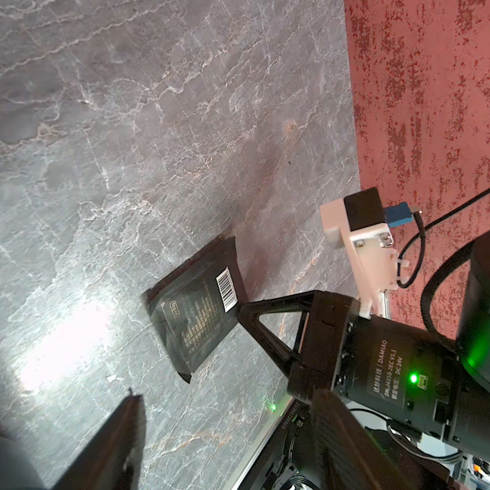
**Question:** How far should the end effector advance along its axis to be level with the black barcode square?
Options: 32 centimetres | 7 centimetres | 15 centimetres | 65 centimetres
**Answer:** 15 centimetres

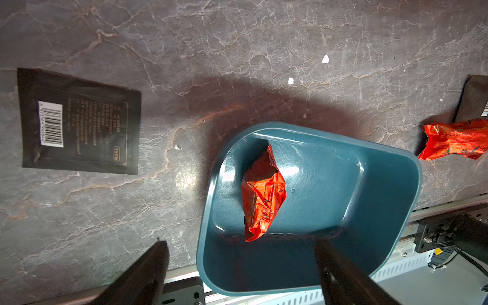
**Question:** How far should the end effector advance along its axis to be level with the orange tea bag seen at (263,181)?
Options: 36 centimetres | 17 centimetres | 8 centimetres
**Answer:** 8 centimetres

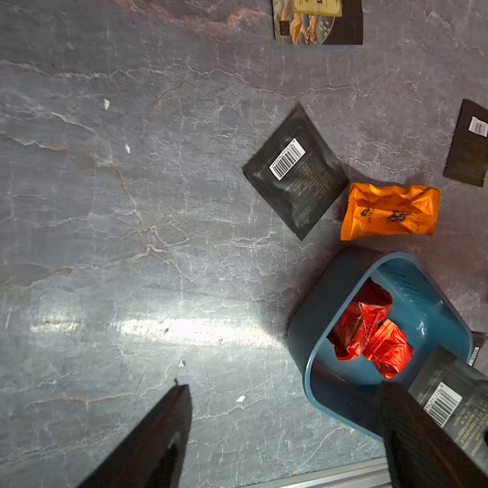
**Question:** How far should the end effector advance along its axis to be level with the large black packet seen at (295,173)?
Options: 39 centimetres | 5 centimetres | 10 centimetres | 20 centimetres
**Answer:** 20 centimetres

